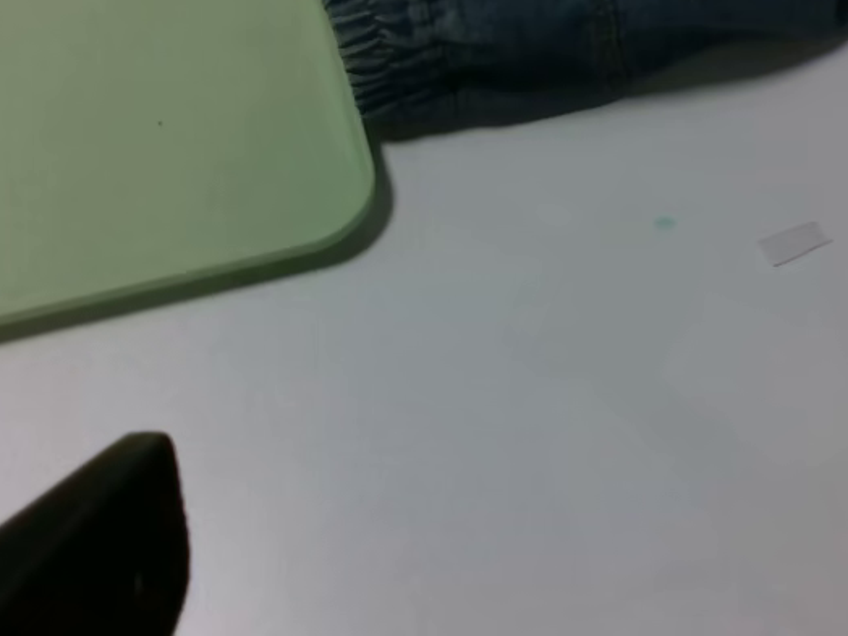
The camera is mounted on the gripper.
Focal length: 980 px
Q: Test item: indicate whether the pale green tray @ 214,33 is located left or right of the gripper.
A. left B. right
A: A. left
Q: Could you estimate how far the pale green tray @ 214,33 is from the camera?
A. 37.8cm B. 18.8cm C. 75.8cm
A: A. 37.8cm
